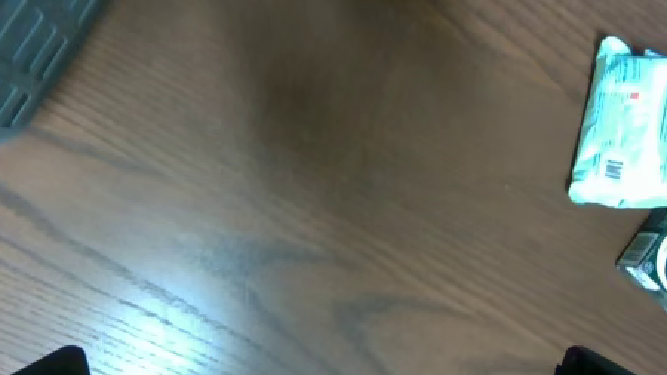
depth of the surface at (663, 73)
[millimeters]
347
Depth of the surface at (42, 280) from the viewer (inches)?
12.0
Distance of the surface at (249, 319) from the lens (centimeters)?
32.8
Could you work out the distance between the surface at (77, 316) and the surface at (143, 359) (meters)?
0.051
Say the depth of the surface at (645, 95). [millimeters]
349
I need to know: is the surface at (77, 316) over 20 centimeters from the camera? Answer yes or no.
Yes
